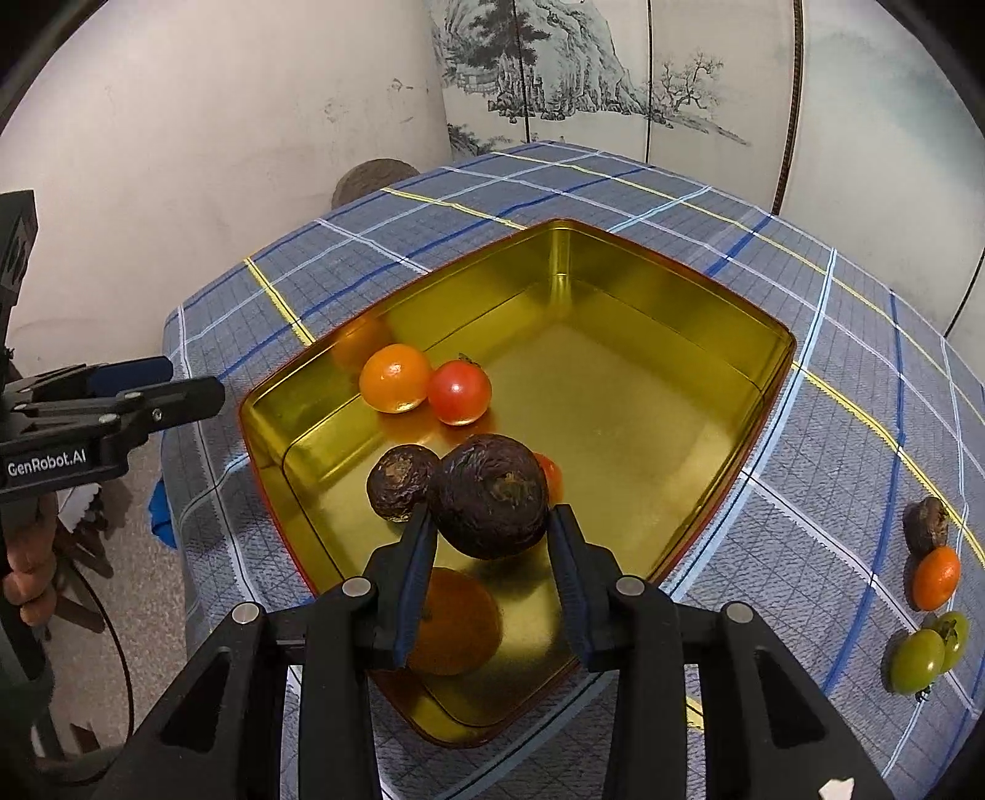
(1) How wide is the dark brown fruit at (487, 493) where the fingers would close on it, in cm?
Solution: about 4 centimetres
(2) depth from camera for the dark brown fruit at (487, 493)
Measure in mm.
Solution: about 105 millimetres
